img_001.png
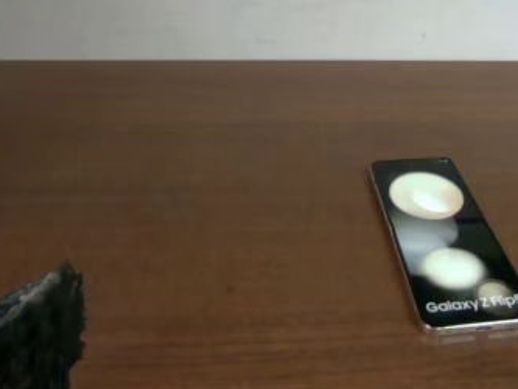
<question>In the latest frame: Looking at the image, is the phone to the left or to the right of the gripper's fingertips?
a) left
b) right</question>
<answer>b</answer>
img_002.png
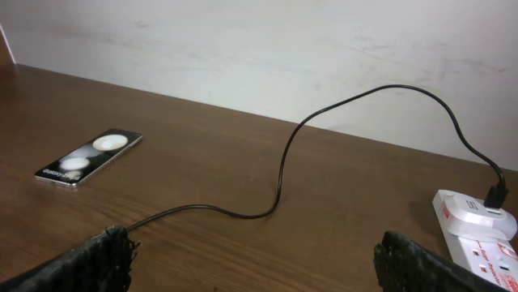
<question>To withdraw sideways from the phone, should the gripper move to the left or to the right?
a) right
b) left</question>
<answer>a</answer>
